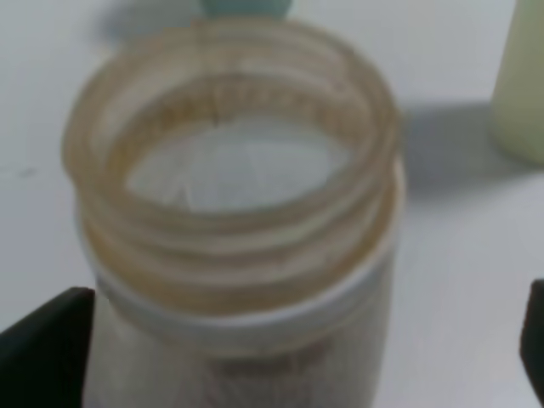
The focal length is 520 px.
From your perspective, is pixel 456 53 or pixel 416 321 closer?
pixel 416 321

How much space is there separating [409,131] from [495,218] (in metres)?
0.059

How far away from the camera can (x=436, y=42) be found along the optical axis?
0.941ft

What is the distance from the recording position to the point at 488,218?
0.229 meters

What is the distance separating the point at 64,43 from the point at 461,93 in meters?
0.220

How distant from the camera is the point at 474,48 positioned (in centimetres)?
28.4

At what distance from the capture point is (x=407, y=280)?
21.7 centimetres

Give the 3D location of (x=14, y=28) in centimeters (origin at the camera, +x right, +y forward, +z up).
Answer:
(-14.8, 30.2, 10.0)

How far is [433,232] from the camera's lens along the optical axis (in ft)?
0.745

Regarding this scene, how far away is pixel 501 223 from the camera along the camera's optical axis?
0.228m

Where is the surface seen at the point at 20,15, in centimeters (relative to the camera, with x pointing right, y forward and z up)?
(-14.8, 30.9, 11.0)

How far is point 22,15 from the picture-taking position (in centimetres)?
30.9

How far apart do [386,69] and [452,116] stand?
44 millimetres

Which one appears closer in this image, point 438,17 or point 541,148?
point 541,148

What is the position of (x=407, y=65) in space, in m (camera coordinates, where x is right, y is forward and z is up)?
(0.073, 0.279, 0.073)

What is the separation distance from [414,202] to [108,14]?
0.695ft

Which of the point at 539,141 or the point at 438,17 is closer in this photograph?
the point at 539,141

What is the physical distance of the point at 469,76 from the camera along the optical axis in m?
0.273

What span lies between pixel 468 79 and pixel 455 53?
0.064 ft

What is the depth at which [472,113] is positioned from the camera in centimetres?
26.2

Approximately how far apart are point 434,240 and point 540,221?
0.156ft
